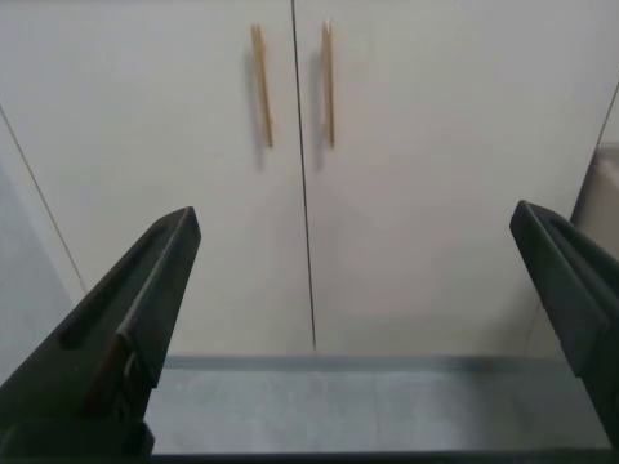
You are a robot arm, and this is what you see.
Checking: how far is point [559, 65] from my camera right now? Give it in cm.
I'd say 49.4cm.
which of point [319, 437] and point [351, 30] does the camera see from farther away
Point [319, 437] is more distant.
Give me the range from the camera to point [236, 129]. Give it in cm.
It's roughly 56.2cm from the lens.
Which of point [283, 290] and point [57, 34] is at the greater distance from the camera?
That's point [283, 290].
What's the depth to point [261, 31]? Give it in cm.
Its depth is about 47.4cm.
